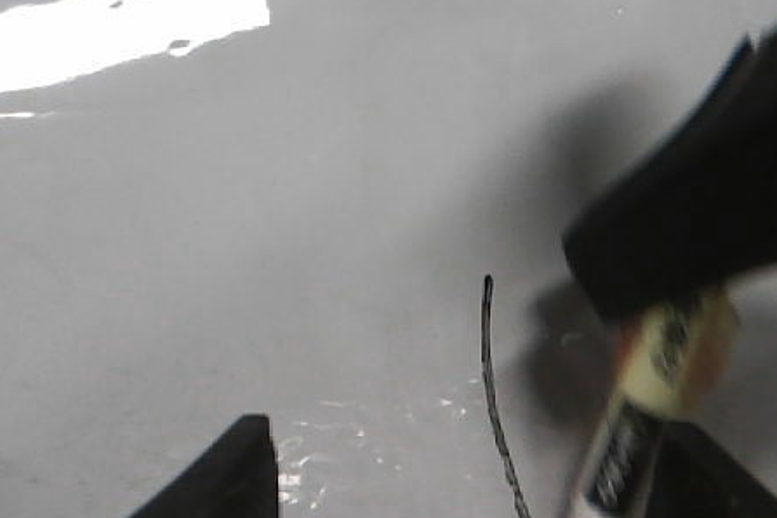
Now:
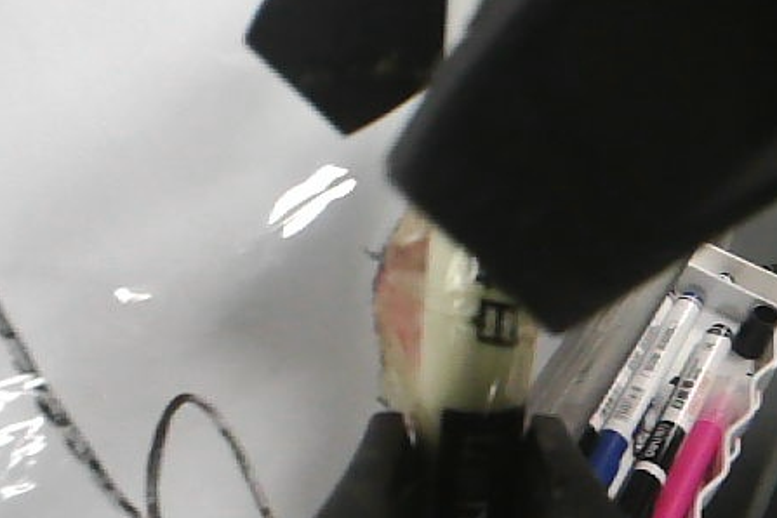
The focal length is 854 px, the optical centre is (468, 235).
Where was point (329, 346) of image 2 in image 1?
hidden
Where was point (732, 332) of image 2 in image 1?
out of view
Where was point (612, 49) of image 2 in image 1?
moved
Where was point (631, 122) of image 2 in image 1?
moved
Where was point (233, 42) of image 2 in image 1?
hidden
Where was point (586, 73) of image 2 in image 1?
moved
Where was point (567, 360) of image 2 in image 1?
out of view
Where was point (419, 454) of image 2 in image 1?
on the gripper
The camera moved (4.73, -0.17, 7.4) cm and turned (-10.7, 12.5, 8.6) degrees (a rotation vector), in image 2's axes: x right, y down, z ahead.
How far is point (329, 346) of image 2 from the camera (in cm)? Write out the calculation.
In image 1: hidden, so can't triangulate
Estimated depth: about 19.7 cm
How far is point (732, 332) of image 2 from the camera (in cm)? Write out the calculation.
In image 1: out of view, so can't triangulate
Estimated depth: about 46.0 cm
